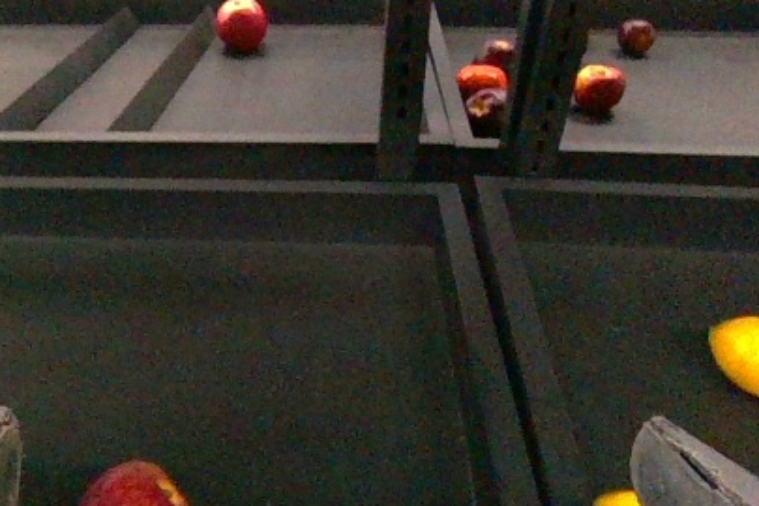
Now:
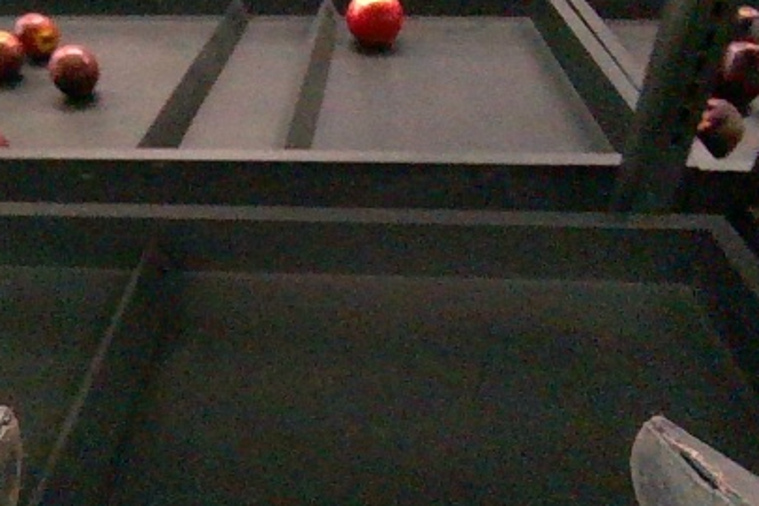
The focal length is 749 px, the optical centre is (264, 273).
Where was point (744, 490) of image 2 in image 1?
on the gripper
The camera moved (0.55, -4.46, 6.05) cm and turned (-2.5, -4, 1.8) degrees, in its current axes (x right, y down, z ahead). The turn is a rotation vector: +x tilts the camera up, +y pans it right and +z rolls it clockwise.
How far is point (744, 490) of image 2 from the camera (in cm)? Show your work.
Same point in image 1: it moves with the camera, so can't triangulate
Depth ≈ 8.1 cm
